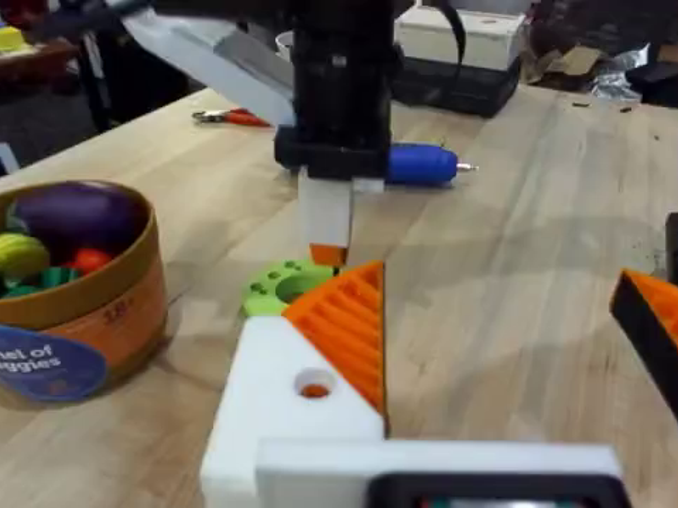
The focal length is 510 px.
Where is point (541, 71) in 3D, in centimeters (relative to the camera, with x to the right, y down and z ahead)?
(59.1, -53.3, 146.3)

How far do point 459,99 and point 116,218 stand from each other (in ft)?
1.84

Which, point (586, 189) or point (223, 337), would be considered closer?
point (223, 337)

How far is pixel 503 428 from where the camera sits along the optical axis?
1.075 feet

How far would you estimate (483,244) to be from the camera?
1.629 ft

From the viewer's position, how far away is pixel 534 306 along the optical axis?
0.42 meters

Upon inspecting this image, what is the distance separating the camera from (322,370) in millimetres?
136

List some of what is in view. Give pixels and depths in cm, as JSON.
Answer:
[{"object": "blue screwdriver", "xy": [417, 164], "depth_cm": 56.8}, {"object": "bucket", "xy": [86, 339], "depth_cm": 32.0}]

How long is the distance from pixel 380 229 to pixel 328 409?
40.4cm

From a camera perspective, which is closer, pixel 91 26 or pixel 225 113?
pixel 91 26

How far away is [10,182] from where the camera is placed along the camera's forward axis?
1.988ft

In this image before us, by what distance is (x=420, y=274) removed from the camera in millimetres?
460

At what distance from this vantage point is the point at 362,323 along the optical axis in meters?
0.16

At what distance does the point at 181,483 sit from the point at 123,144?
0.51m

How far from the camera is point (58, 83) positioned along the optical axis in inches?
139.01

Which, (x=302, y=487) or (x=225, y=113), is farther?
(x=225, y=113)

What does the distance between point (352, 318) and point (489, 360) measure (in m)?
0.24

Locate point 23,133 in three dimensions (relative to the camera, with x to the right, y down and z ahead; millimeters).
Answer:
(-1663, -638, 2867)
